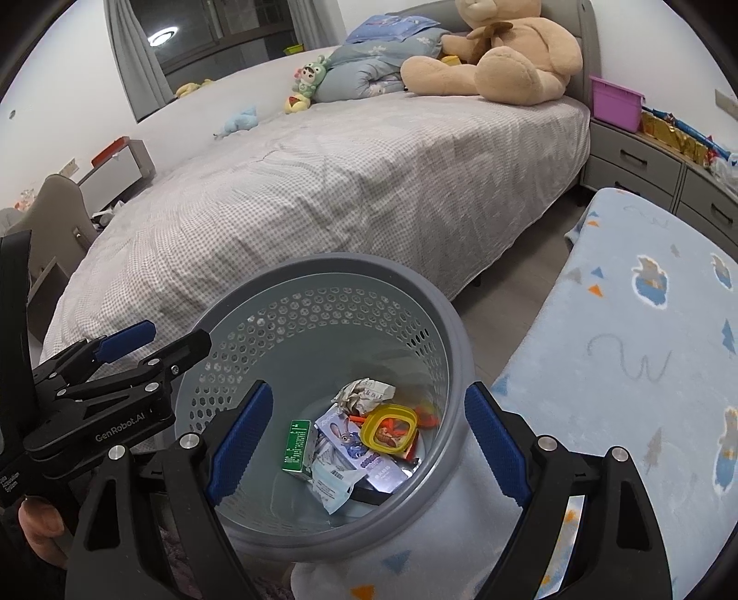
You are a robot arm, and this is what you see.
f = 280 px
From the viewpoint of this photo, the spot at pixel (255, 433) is 9.2cm away.
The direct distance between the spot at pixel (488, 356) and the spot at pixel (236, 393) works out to 58.2cm.
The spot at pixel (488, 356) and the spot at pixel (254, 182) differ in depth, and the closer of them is the spot at pixel (254, 182).
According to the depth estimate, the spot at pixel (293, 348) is 33.9cm from the camera.
